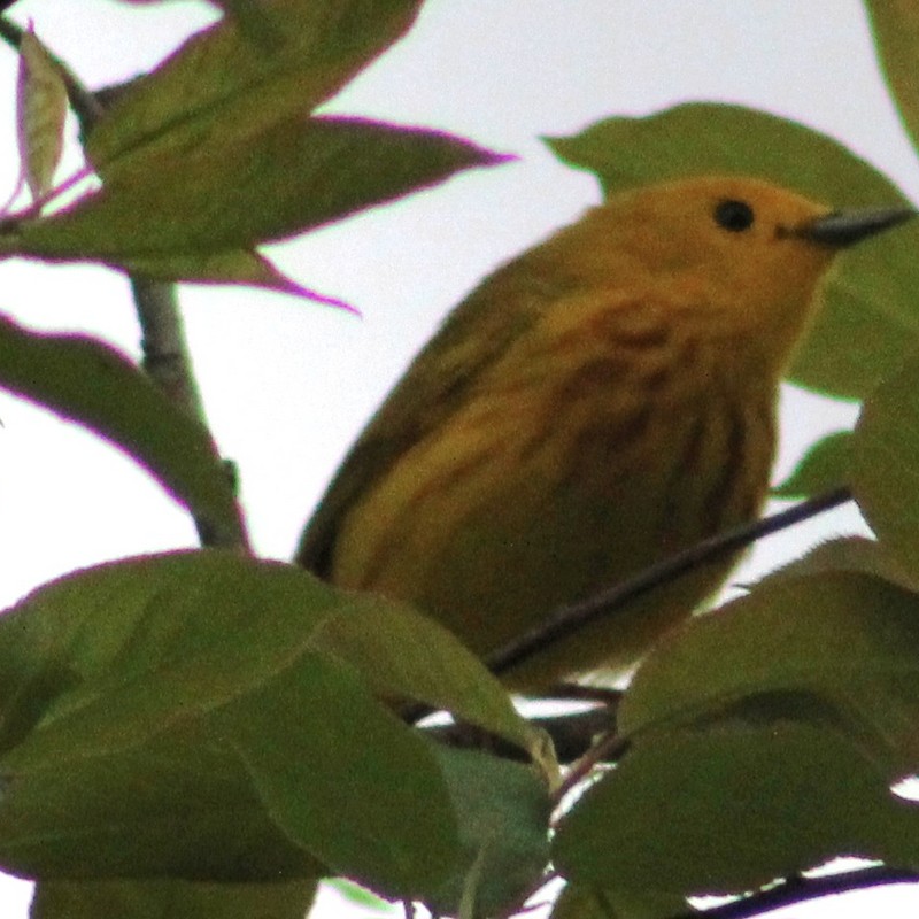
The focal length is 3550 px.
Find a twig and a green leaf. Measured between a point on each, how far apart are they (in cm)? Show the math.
Twig: at (773, 526), depth: about 33.9 cm
Green leaf: at (249, 192), depth: about 30.1 cm
Gap across the image: about 5.4 cm
Depth gap = 33.9 - 30.1 = 3.8 cm
Distance = sqrt(gap across the image^2 + depth gap^2) = sqrt(5.4^2 + 3.8^2) = 6.6 cm
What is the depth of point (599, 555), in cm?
48.6
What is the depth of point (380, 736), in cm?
29.8
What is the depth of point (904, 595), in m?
0.313
